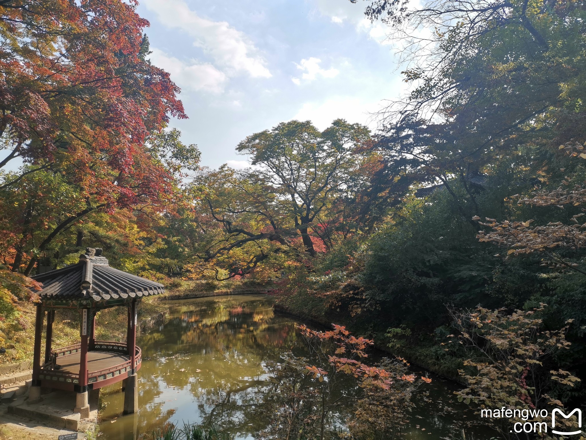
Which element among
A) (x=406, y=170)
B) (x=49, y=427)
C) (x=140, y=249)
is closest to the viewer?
(x=49, y=427)

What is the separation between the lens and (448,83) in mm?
7977

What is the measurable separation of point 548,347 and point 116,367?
307 inches

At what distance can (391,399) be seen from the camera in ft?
16.2

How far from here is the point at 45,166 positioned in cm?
834

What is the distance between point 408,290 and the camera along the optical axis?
941cm

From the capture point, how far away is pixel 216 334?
1438 cm

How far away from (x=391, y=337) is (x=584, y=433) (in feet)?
22.6

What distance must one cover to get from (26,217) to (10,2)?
5.17 m

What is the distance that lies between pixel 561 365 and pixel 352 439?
3.70 meters

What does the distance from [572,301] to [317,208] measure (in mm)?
14484

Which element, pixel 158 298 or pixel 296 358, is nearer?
pixel 296 358

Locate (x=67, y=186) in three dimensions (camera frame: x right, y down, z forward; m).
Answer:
(-5.18, -0.77, 7.35)

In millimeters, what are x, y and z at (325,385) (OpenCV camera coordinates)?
(667, 3356, 6504)

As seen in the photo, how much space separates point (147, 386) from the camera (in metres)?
7.88

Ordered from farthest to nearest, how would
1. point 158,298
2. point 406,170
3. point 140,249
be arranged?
point 158,298
point 140,249
point 406,170

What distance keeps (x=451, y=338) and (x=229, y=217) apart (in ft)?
50.1

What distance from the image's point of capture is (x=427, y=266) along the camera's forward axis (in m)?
9.32

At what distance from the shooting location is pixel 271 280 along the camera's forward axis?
29469mm

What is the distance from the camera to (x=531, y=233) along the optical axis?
3.76 meters

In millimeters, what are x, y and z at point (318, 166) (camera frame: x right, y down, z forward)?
(1479, -3083, 18469)

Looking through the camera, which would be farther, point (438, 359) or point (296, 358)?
point (438, 359)
